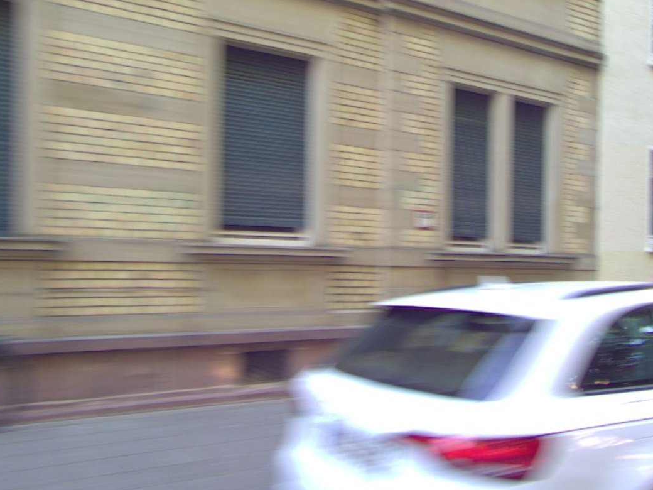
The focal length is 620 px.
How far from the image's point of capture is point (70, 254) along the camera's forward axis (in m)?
5.37

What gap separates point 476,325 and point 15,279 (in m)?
4.05

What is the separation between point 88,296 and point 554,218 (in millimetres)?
5893

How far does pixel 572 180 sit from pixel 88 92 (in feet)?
20.4

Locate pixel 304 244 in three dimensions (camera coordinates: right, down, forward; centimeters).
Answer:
(-22, -1, 636)

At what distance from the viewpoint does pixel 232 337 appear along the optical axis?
600 cm

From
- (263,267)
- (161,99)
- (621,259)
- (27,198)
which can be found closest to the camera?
(27,198)

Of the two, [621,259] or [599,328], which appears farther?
[621,259]

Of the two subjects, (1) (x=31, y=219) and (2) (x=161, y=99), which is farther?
(2) (x=161, y=99)

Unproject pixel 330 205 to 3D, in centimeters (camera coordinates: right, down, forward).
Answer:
(5, -41, 669)

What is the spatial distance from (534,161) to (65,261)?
5.99 metres

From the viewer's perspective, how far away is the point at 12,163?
5.22m

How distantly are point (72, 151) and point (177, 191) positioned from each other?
952 millimetres

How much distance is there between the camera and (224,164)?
6.20 m

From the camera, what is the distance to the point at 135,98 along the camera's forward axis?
225 inches

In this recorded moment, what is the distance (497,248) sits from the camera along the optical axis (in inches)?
295

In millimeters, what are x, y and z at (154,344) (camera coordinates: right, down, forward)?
(-1577, 881, 5692)

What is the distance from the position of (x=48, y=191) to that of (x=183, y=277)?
1.37 metres

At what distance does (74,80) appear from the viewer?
543 centimetres

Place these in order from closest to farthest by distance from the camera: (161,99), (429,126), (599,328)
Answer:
(599,328), (161,99), (429,126)

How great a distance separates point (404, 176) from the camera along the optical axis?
7028mm

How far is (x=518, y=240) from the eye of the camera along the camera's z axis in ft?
26.9

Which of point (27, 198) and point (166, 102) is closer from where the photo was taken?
point (27, 198)
